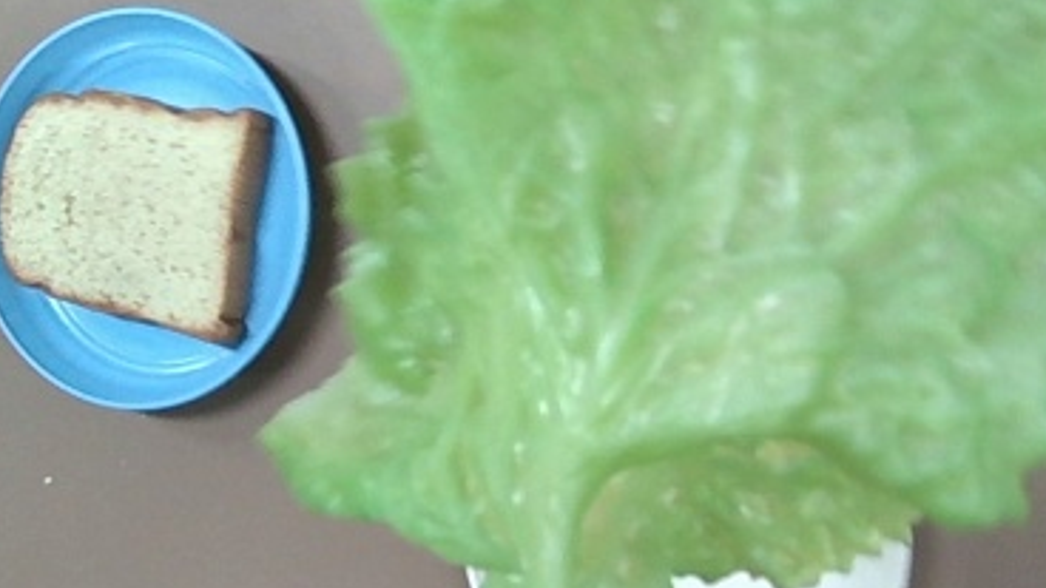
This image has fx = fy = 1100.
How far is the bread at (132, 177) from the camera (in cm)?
55.0
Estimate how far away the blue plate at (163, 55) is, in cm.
54.2
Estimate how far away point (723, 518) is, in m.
0.135
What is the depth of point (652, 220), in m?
0.122
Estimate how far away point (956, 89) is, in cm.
11.9
